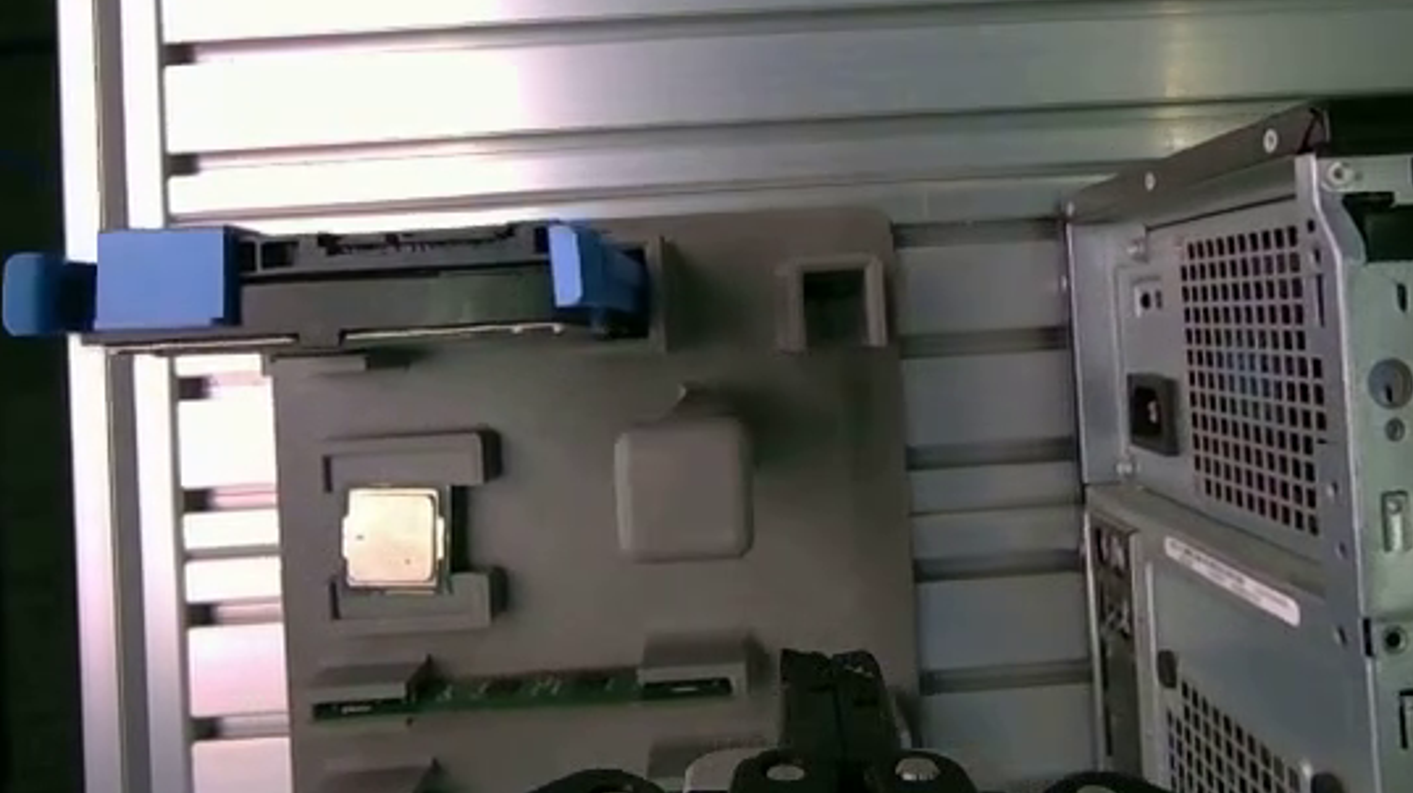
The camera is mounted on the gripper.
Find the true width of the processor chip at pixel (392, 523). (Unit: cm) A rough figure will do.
The processor chip at pixel (392, 523): about 3cm.
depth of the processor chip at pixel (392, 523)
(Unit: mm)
Approximately 343mm.
